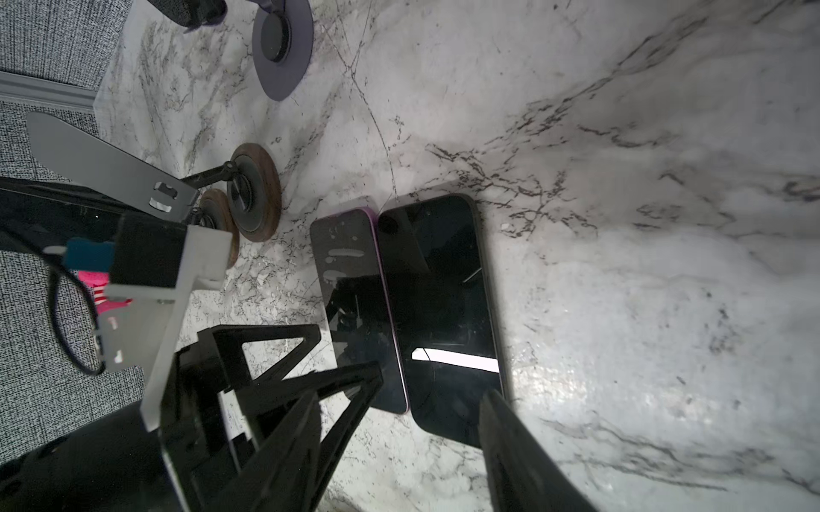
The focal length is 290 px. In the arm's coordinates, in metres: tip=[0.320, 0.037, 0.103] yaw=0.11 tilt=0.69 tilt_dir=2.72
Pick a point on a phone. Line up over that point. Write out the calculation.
Phone: pixel (343, 235)
Where the gripper would land: (479, 323)
Error right in the image ≈ -0.105 m
Error up in the image ≈ 0.040 m
Image right, in the arm's axes = (cos(yaw), sin(yaw)) = (cos(0.11), sin(0.11)) = (0.994, 0.110)
Image up, in the arm's axes = (-sin(yaw), cos(yaw)) = (-0.110, 0.994)
Move = error right · image right + error up · image up = -0.105 · (0.994, 0.110) + 0.040 · (-0.110, 0.994) = (-0.109, 0.028) m
Target = tip + move = (0.320, 0.037) + (-0.109, 0.028) = (0.211, 0.065) m
Length of the move = √((-0.109)² + 0.028²) = 0.113 m
Lined up to begin with (within 0.02 m)? 0.113 ≥ 0.02, so no
